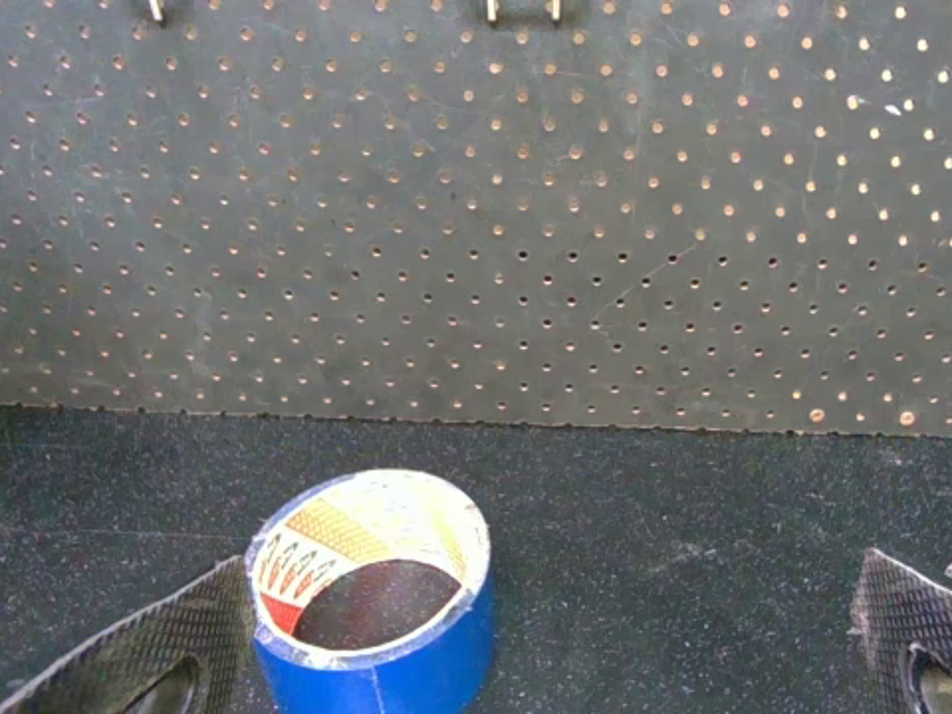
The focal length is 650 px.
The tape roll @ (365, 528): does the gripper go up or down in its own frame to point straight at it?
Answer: Down
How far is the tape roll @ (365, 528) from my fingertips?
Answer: 20.4cm
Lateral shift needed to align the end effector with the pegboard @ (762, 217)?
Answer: Right: 9.8cm
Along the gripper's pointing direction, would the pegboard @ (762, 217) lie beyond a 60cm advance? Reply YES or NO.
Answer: NO
